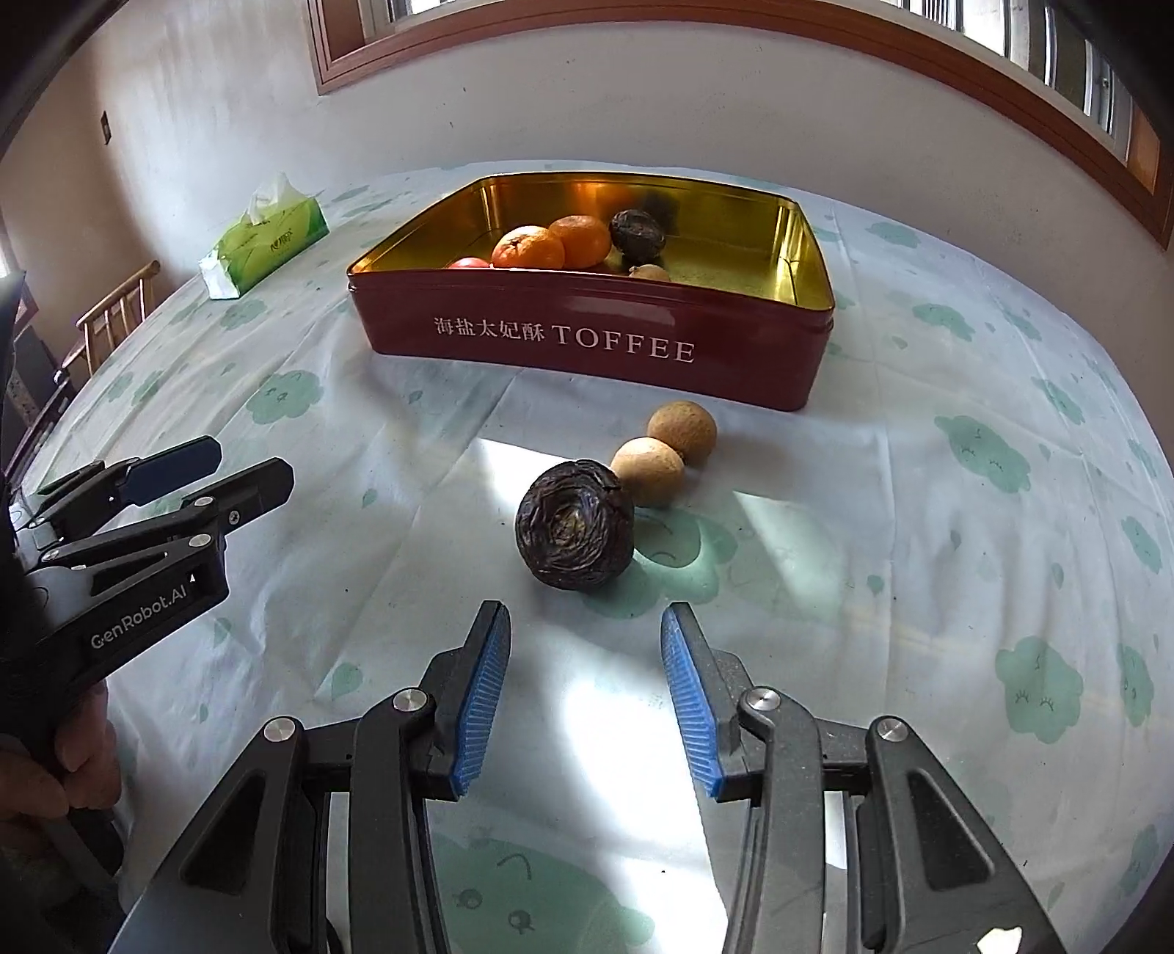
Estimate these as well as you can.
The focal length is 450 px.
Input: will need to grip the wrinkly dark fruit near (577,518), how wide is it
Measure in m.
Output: 0.035 m
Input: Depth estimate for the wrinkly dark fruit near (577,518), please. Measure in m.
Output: 0.128 m
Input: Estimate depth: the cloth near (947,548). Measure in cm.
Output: 13.7 cm
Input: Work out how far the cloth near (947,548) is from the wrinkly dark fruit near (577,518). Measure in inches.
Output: 5.8 in
